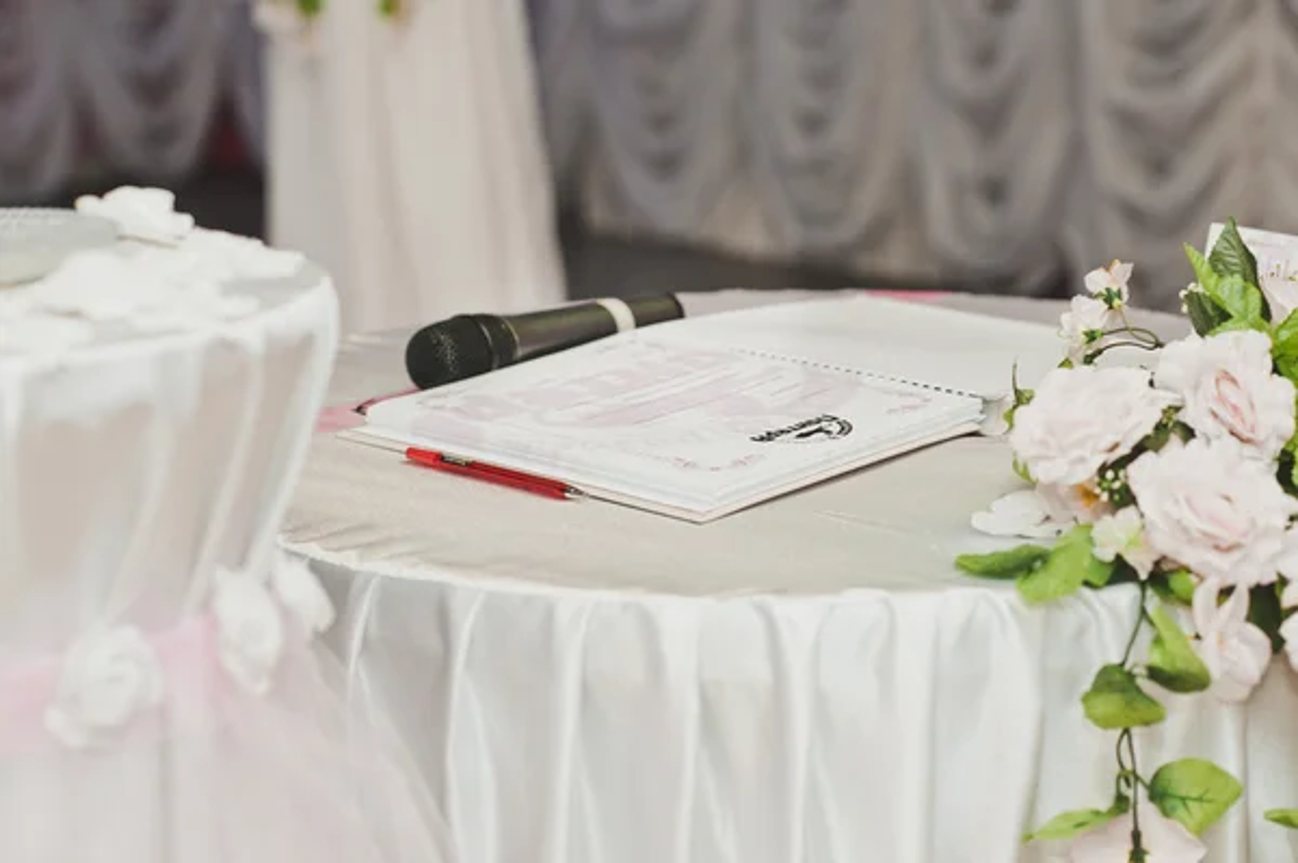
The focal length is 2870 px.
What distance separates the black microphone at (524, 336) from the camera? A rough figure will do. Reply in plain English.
Around 1.9 meters.
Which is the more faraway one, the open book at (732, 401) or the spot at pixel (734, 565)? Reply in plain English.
The open book at (732, 401) is farther.
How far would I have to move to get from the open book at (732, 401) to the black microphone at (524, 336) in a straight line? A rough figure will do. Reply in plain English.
Looks like 0.2 meters.
